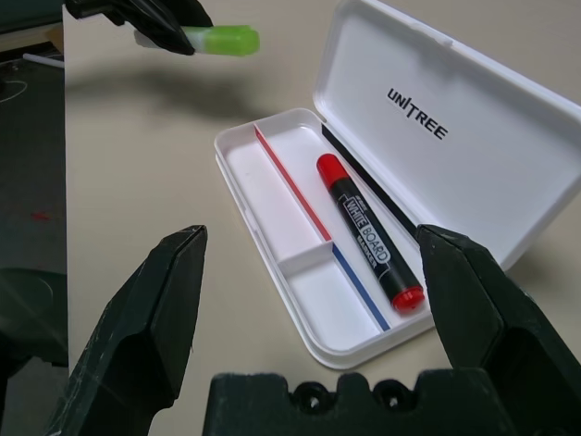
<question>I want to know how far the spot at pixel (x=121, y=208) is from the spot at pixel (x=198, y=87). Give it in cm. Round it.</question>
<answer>roughly 16 cm</answer>
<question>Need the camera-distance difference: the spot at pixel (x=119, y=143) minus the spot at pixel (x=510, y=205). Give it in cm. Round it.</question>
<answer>roughly 13 cm</answer>
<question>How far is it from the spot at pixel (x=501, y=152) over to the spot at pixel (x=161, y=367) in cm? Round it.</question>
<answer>roughly 17 cm</answer>
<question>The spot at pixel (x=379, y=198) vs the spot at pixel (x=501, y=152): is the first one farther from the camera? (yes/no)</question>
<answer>yes</answer>
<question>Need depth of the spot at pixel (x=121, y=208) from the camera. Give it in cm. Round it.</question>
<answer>roughly 25 cm</answer>
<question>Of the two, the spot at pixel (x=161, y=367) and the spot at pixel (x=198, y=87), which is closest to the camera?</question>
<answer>the spot at pixel (x=161, y=367)</answer>
